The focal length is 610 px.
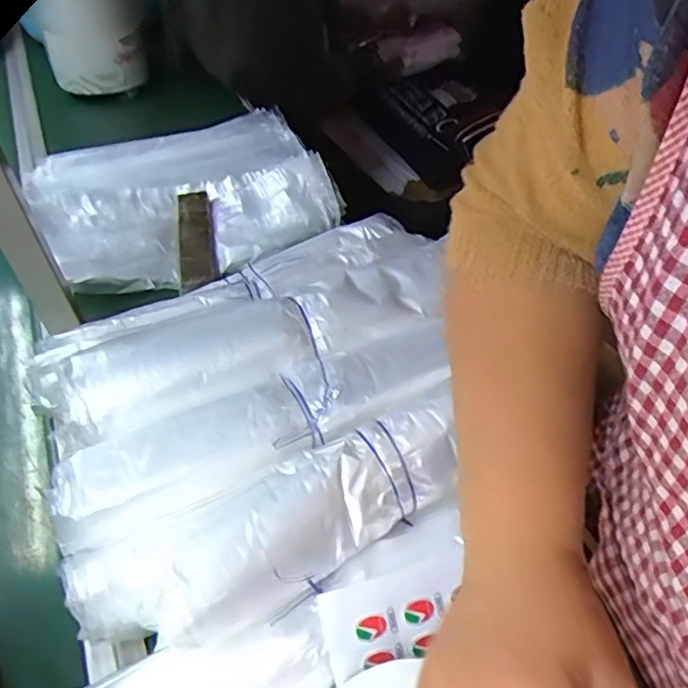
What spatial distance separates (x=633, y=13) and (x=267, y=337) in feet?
1.146

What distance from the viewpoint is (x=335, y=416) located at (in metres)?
0.462

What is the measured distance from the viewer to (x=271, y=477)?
16.45 inches

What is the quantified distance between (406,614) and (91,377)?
11.33 inches

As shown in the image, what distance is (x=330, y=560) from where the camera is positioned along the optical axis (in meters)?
0.405

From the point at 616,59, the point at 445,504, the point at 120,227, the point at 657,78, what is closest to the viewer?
the point at 657,78

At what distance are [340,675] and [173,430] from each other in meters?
0.197

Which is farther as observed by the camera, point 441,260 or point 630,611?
point 441,260

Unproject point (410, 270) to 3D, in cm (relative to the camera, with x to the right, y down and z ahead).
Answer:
(6.2, -6.8, 56.6)

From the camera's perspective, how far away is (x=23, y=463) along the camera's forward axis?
55.7 centimetres

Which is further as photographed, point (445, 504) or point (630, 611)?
point (445, 504)

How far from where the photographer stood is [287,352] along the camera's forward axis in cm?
51.7

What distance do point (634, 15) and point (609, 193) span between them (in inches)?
2.98

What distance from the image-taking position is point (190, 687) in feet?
1.197

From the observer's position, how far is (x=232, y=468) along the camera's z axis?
0.442 m

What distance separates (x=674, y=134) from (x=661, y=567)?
187 millimetres

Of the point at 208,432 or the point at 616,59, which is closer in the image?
the point at 616,59

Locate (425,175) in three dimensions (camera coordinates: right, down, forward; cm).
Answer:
(18.8, -38.7, 141.1)

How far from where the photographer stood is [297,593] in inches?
15.53

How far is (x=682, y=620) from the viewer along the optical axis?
0.872 ft

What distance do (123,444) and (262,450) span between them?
0.323 ft

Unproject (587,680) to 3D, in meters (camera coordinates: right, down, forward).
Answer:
(0.096, 0.133, 0.242)

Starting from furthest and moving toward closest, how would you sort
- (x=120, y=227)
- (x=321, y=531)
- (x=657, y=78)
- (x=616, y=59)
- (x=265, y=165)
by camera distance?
(x=265, y=165) > (x=120, y=227) > (x=321, y=531) > (x=616, y=59) > (x=657, y=78)
